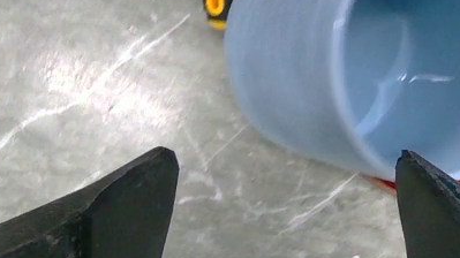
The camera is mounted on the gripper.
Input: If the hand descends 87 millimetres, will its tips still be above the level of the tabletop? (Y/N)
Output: Y.
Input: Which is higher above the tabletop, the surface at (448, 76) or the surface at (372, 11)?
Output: surface at (448, 76)
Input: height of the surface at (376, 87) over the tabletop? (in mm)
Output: 22
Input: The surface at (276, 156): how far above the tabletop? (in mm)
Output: 0
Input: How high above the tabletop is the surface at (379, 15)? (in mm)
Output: 16
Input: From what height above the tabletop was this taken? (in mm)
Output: 258
